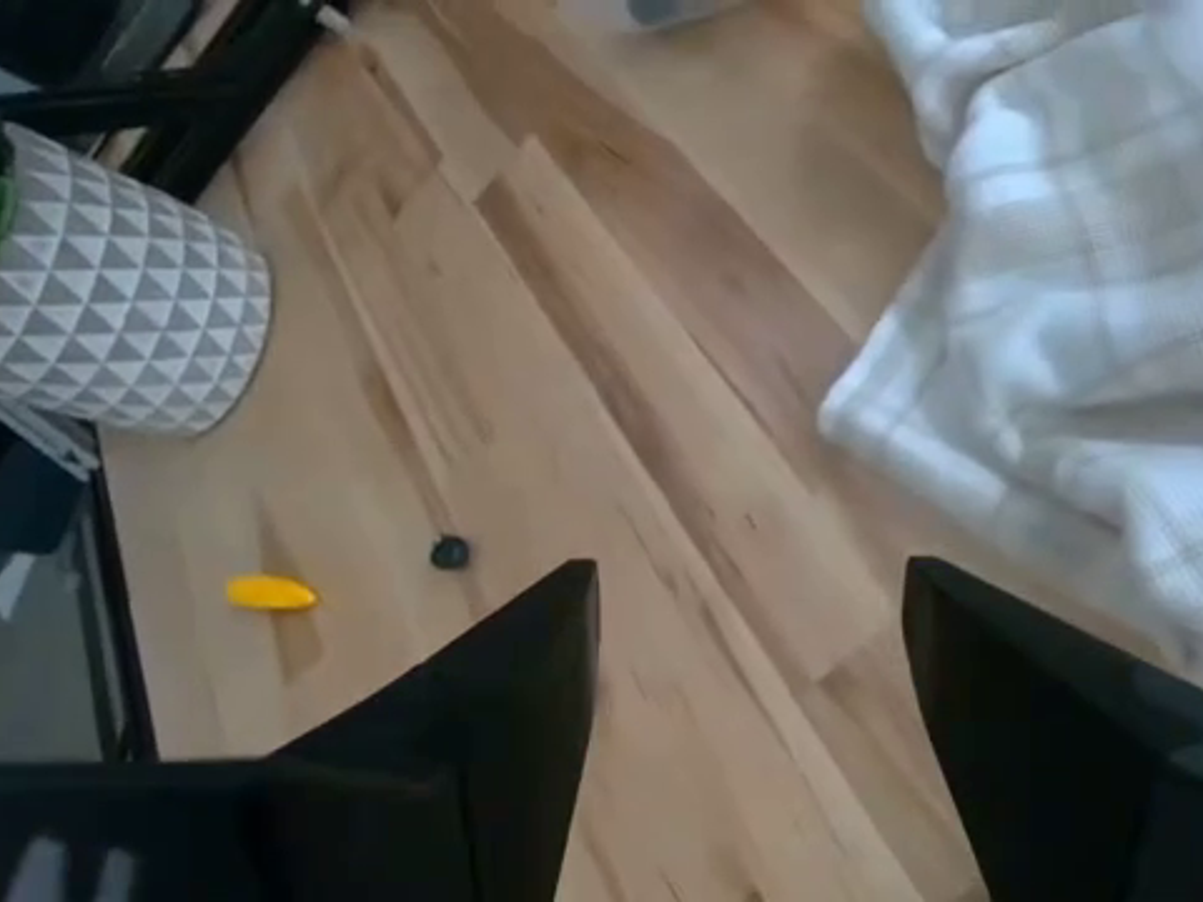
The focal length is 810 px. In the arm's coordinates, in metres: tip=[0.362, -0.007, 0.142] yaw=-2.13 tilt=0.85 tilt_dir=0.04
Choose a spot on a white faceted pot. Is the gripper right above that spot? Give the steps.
White faceted pot: at (109, 334)
Where the gripper would land: (1003, 655)
Gap right in the image ≈ -0.376 m
Gap up in the image ≈ 0.158 m
Image right, in the arm's axes = (cos(yaw), sin(yaw)) = (cos(-2.13), sin(-2.13)) = (-0.531, -0.848)
Image up, in the arm's axes = (-sin(yaw), cos(yaw)) = (0.848, -0.531)
Move = gap right * image right + gap up * image up = -0.376 * (-0.531, -0.848) + 0.158 * (0.848, -0.531) = (0.334, 0.235) m
Goal = tip + move = (0.362, -0.007) + (0.334, 0.235) = (0.696, 0.228) m
Distance to move = sqrt(0.334^2 + 0.235^2) = 0.408 m
Lined up (within 0.02 m)? 0.408 >= 0.02, so no
